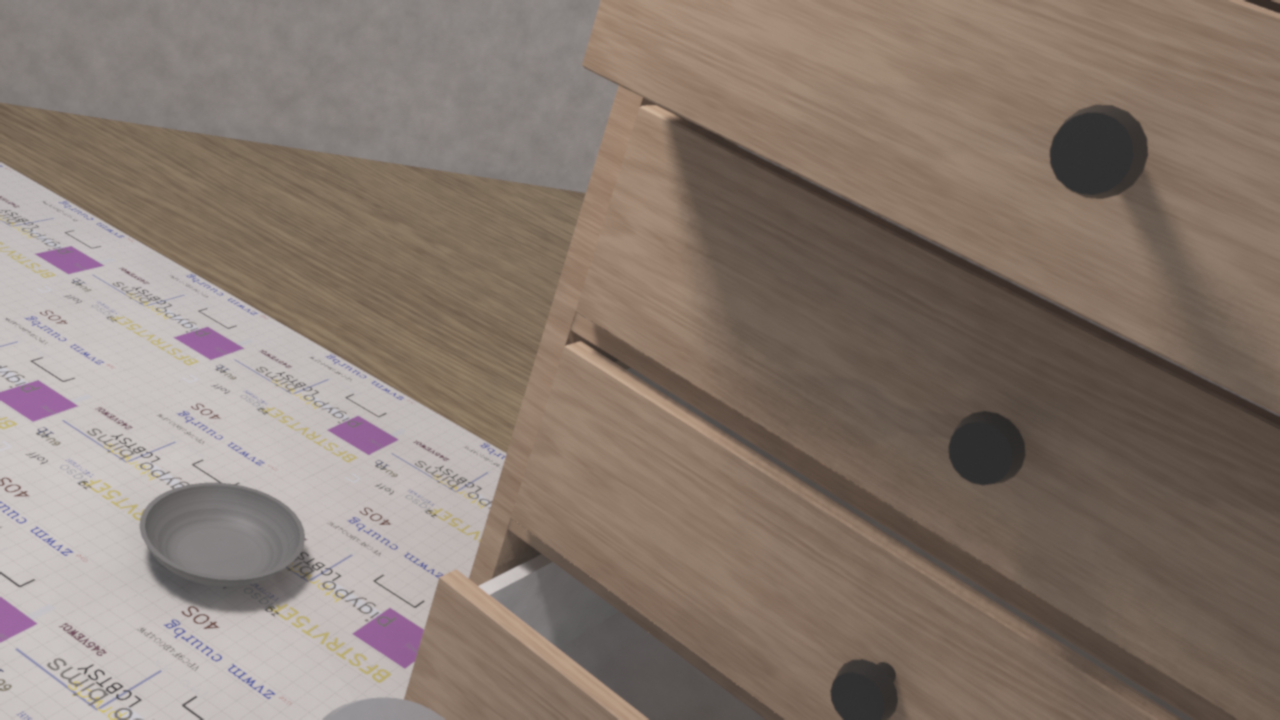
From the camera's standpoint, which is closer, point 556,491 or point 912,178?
point 912,178

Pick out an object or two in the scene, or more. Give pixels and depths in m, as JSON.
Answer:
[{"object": "bowl", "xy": [221, 533], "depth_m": 0.761}]

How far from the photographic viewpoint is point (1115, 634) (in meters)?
0.46

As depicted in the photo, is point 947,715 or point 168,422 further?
point 168,422

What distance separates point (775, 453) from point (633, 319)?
8.9 centimetres

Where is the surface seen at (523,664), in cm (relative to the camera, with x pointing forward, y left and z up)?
(58.1, 5.5, -14.4)

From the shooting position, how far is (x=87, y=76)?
296.7 centimetres

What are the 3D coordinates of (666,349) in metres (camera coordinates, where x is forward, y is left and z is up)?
(0.555, -0.012, 0.005)

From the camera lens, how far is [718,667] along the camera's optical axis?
22.58 inches

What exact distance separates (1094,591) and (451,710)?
319 millimetres

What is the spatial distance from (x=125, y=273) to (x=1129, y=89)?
0.86m

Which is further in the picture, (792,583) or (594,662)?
(594,662)

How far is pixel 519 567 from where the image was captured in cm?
66.1

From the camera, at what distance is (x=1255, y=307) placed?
36.8cm

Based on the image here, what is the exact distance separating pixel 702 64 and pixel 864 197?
8.1 centimetres

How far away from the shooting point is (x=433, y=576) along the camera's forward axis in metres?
0.79

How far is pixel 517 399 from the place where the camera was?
7.926 ft

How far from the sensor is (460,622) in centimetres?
60.1
